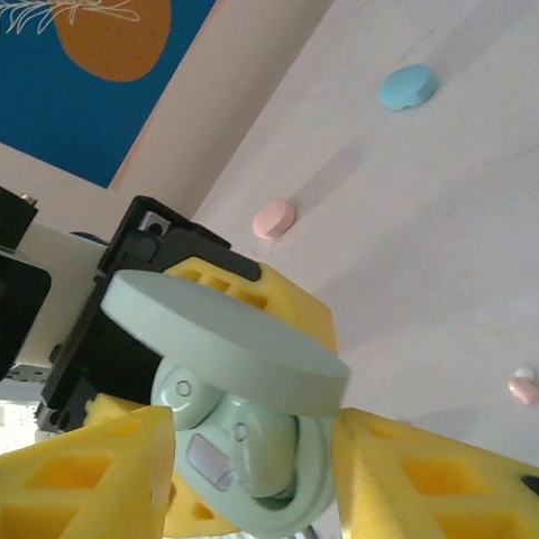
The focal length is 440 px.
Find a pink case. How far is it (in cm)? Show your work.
Location: (275, 218)
Endpoints: (257, 236), (290, 203)
Apparent span = √((290 − 257)² + (236 − 203)²) = 47 px
Physical span ≈ 5.9 cm
Depth = focal length × physical span ÷ apparent span = 440 × 5.9 ÷ 47 = 55.2 cm
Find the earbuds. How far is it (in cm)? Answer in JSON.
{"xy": [267, 444], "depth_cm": 9.4}
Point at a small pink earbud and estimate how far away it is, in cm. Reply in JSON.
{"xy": [523, 387], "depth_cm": 33.5}
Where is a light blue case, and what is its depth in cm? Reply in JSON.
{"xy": [408, 87], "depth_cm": 47.2}
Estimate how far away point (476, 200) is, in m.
0.409
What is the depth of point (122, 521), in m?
0.060
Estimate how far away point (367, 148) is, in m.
0.519
